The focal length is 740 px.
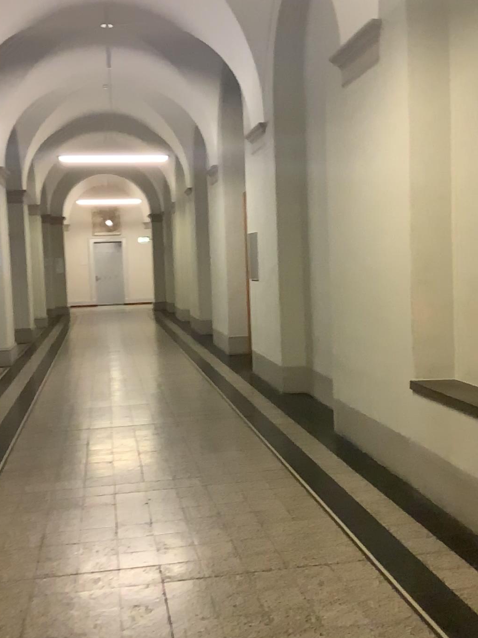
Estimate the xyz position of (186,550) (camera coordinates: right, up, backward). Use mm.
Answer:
(-267, -1180, -3823)

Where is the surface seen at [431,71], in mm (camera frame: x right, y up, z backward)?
(1182, 1521, -4541)

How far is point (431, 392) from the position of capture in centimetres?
439

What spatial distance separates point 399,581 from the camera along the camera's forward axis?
3.40m

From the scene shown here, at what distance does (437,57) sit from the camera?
14.8ft

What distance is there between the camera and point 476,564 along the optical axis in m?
3.54

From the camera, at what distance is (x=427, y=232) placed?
4704 mm

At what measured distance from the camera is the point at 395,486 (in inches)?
186

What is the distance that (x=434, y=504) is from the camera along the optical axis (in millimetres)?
4336

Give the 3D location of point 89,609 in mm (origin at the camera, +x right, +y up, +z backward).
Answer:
(-642, -1243, -3207)

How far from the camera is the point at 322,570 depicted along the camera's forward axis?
3.53m

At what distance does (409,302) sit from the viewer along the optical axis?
4788 mm
